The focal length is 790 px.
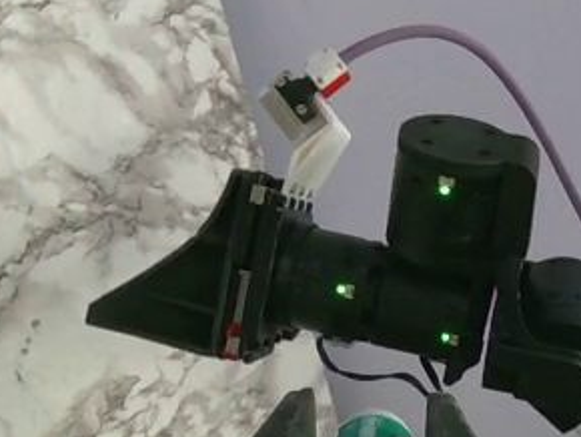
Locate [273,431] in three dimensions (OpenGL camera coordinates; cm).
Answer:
(-0.3, -3.2, -11.8)

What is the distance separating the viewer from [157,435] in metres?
0.588

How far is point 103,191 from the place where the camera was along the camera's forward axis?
1.963 ft

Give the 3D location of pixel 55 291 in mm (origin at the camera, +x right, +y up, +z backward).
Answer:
(-150, -49, -531)

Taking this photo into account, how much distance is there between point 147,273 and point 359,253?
0.392ft

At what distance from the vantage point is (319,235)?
424mm

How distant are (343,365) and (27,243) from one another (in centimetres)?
45.6

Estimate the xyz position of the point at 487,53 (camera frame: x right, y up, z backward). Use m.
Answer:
(0.188, 0.157, -0.748)

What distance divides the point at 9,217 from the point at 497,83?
46.2 cm

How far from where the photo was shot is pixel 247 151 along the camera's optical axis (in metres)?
0.811

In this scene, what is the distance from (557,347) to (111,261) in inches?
13.34

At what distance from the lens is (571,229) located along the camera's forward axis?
2.467ft

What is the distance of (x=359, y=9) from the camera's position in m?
0.804

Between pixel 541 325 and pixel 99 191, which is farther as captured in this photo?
pixel 99 191

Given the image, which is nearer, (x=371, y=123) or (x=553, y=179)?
(x=553, y=179)

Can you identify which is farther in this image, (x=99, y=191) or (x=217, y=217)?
(x=99, y=191)

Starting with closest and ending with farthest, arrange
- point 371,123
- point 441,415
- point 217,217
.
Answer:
1. point 441,415
2. point 217,217
3. point 371,123

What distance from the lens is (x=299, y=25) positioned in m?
0.833

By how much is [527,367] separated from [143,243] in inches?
13.65

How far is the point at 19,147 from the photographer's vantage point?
0.534 meters

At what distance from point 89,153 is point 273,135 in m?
0.296

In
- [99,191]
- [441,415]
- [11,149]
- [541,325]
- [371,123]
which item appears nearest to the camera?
[441,415]

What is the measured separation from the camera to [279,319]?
16.68 inches
